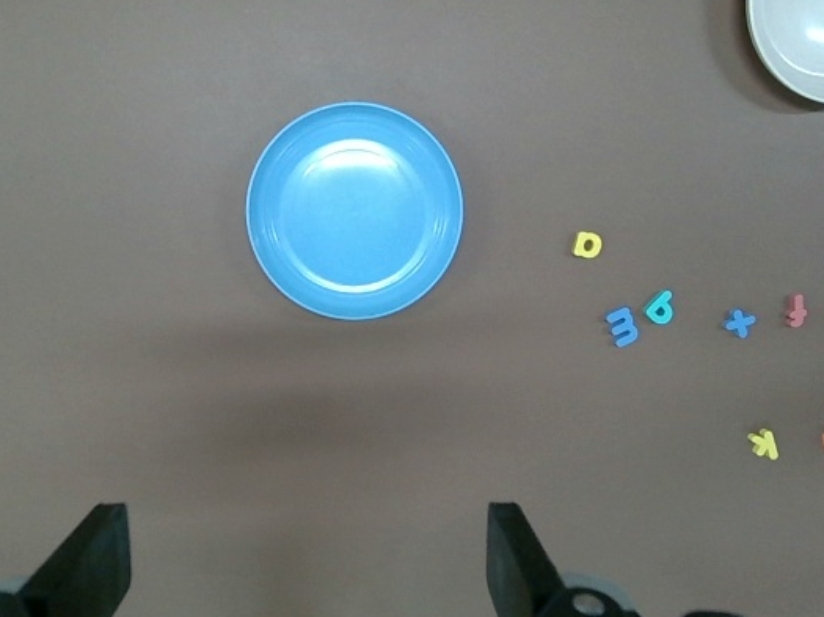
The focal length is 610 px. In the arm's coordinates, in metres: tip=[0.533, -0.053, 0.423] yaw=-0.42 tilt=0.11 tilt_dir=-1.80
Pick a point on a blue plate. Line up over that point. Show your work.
Blue plate: pixel (355, 193)
Going straight down, the gripper lands at: (328, 267)
Error right in the image ≈ 0.026 m
Error up in the image ≈ 0.069 m
Image right, in the arm's axes = (cos(yaw), sin(yaw)) = (cos(-0.42), sin(-0.42)) = (0.913, -0.408)
Image up, in the arm's axes = (-sin(yaw), cos(yaw)) = (0.408, 0.913)
Move = error right * image right + error up * image up = 0.026 * (0.913, -0.408) + 0.069 * (0.408, 0.913) = (0.052, 0.052) m
New position = tip + move = (0.533, -0.053) + (0.052, 0.052) = (0.585, -0.001) m
Distance to move = sqrt(0.052^2 + 0.052^2) = 0.074 m
Already lined up (within 0.02 m)? 0.074 >= 0.02, so no
